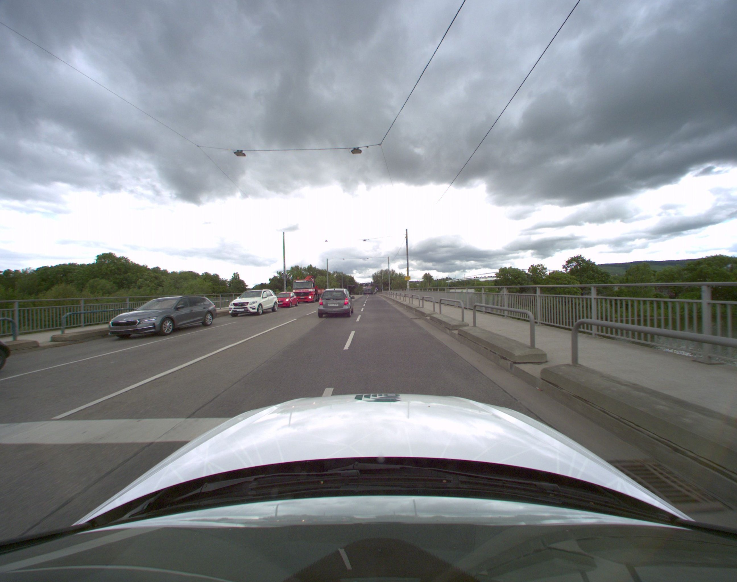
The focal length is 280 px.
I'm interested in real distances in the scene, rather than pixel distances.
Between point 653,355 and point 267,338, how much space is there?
9.35 m

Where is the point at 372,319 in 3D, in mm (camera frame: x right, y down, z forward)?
(-68, 1521, 13921)

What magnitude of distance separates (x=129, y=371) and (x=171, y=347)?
2.77 metres

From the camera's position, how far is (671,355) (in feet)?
16.7

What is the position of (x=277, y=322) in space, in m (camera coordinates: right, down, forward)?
(-4.66, 1.61, 13.42)

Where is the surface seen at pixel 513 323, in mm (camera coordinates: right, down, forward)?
(5075, 1222, 9992)

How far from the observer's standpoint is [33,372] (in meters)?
5.70

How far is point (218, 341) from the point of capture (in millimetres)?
8739

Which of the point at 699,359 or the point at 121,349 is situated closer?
the point at 699,359

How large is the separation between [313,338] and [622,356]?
7.51m

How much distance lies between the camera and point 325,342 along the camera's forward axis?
8.13m

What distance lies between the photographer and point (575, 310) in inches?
292

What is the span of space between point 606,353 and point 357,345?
17.9ft

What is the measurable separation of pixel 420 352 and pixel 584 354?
330 centimetres

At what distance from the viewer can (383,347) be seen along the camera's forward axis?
23.9 ft

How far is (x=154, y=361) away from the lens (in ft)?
20.3

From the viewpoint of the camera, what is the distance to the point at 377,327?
36.4 feet

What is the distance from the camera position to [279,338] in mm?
8750

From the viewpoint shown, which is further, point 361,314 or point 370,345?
point 361,314

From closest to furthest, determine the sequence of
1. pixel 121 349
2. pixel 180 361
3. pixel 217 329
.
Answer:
pixel 180 361
pixel 121 349
pixel 217 329

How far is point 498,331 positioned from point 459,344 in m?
1.76

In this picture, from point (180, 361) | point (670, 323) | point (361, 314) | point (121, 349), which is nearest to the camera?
point (670, 323)

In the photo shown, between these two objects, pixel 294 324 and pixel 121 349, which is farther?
pixel 294 324
